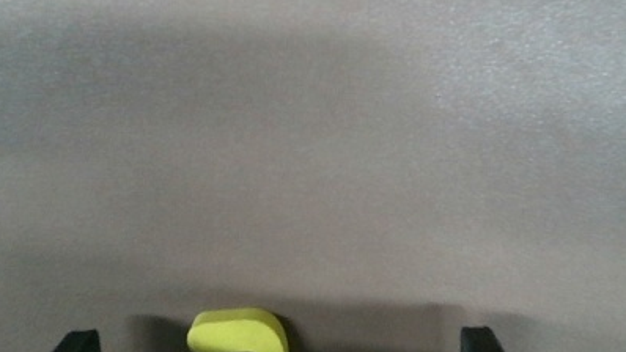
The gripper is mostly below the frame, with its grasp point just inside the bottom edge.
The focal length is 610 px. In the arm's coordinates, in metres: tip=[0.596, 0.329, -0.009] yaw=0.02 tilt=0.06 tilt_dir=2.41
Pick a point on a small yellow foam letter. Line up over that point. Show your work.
Small yellow foam letter: at (250, 332)
Going straight down, the gripper lands at: (282, 336)
Offset right in the picture ~ -0.007 m
Offset up in the picture ~ 0.007 m
Picture right, in the arm's axes = (cos(yaw), sin(yaw)) = (cos(0.02), sin(0.02)) = (1.000, 0.020)
Picture up, in the arm's axes = (-sin(yaw), cos(yaw)) = (-0.020, 1.000)
Move = offset right * picture right + offset up * picture up = -0.007 * (1.000, 0.020) + 0.007 * (-0.020, 1.000) = (-0.007, 0.007) m
Target = tip + move = (0.596, 0.329) + (-0.007, 0.007) = (0.589, 0.336) m
Distance to move = sqrt((-0.007)**2 + 0.007**2) = 0.010 m
Lined up to begin with (within 0.02 m)? 0.010 < 0.02, so yes
